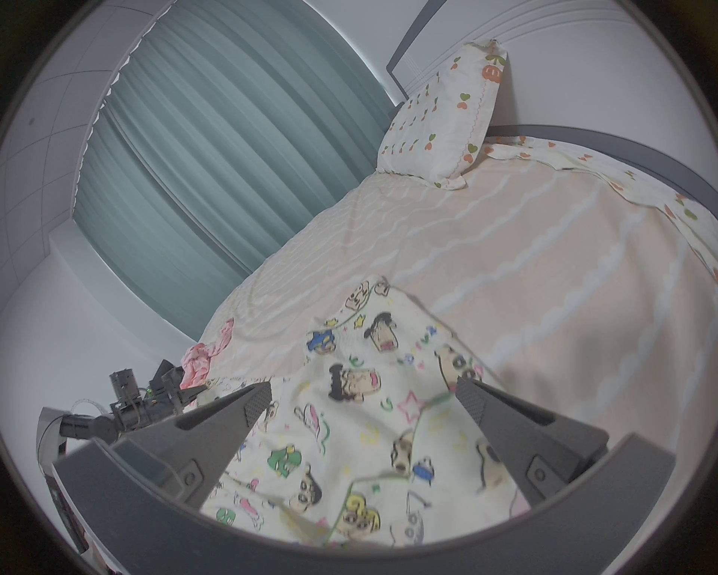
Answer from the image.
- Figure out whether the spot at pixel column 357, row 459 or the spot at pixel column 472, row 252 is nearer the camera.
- the spot at pixel column 357, row 459
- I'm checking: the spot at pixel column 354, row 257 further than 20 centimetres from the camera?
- yes
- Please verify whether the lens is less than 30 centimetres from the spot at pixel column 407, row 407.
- yes
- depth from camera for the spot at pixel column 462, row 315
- about 18 centimetres
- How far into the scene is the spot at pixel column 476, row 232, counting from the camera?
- about 24 centimetres
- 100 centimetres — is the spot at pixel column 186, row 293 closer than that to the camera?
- no
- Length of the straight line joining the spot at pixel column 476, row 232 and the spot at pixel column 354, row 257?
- about 24 centimetres
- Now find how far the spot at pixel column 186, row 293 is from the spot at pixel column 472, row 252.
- about 244 centimetres
